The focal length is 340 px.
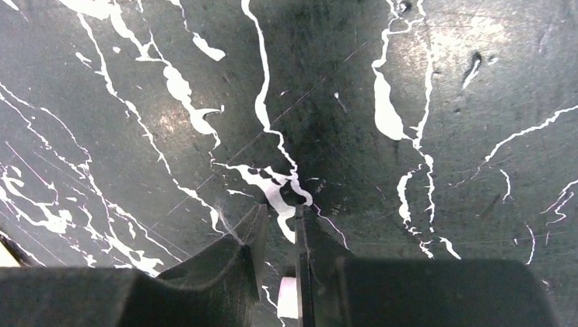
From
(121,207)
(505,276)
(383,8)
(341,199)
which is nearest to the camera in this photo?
(505,276)

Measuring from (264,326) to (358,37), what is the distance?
19.0cm

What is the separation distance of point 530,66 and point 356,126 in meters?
0.056

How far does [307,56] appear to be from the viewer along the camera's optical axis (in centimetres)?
11.0

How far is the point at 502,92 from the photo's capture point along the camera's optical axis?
0.107m

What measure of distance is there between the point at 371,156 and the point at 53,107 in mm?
128

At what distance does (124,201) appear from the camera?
16.5cm

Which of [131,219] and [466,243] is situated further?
[131,219]

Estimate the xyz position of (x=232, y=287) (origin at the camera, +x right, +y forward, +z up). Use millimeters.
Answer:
(-15, 89, -33)

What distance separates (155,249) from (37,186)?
6.5 centimetres

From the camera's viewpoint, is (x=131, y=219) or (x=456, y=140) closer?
(x=456, y=140)

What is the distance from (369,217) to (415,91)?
0.199ft

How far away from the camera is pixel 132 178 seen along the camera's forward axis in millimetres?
155

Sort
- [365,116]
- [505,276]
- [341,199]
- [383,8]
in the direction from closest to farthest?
[505,276] → [383,8] → [365,116] → [341,199]

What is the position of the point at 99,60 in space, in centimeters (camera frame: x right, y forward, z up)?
(-6.7, 12.2, 3.7)

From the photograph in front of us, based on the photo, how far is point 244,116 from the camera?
0.127 meters

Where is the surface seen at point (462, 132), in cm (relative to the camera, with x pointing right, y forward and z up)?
(6.1, 11.7, 1.1)

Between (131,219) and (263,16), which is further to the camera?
(131,219)

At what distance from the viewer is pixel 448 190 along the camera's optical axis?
132 millimetres

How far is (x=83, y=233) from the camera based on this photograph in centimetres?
18.6

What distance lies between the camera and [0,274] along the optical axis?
0.108 ft

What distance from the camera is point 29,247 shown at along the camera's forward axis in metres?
0.203

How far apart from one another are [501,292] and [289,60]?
95mm
